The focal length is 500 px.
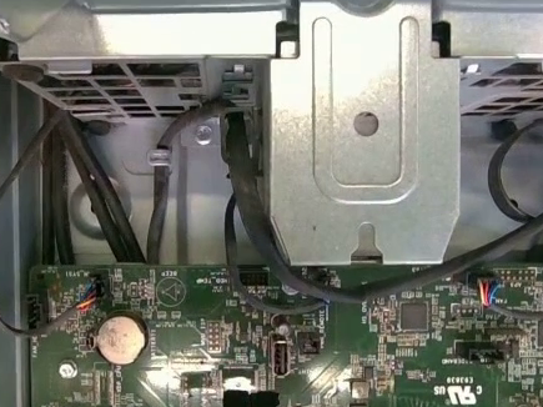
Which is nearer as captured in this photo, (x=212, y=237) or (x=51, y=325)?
(x=51, y=325)

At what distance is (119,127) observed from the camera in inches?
8.62

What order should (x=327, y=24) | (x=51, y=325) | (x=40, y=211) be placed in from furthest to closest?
1. (x=40, y=211)
2. (x=51, y=325)
3. (x=327, y=24)

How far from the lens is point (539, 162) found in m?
0.23

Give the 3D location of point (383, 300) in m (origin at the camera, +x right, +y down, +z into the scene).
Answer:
(0.047, 0.041, 0.213)

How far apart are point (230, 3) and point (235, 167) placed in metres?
0.04

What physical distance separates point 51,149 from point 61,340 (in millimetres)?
84

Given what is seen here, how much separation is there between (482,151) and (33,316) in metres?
0.21

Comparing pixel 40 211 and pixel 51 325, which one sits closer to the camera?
pixel 51 325

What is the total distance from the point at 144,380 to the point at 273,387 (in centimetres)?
5.5

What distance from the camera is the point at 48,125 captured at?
18.5 centimetres

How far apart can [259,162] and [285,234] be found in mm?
26

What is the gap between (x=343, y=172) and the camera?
0.13m

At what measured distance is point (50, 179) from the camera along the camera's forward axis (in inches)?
8.37

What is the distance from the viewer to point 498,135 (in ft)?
0.77

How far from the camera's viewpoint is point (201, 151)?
0.22 m

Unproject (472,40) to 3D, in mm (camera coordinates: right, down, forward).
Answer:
(51, -42, 134)

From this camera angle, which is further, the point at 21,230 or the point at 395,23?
the point at 21,230

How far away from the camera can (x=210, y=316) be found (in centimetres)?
20.6

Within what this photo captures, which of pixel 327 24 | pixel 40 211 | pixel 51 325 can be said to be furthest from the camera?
pixel 40 211

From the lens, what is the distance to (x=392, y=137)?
0.424ft

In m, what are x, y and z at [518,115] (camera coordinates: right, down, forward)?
(0.103, -0.037, 0.220)

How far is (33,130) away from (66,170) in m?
0.03
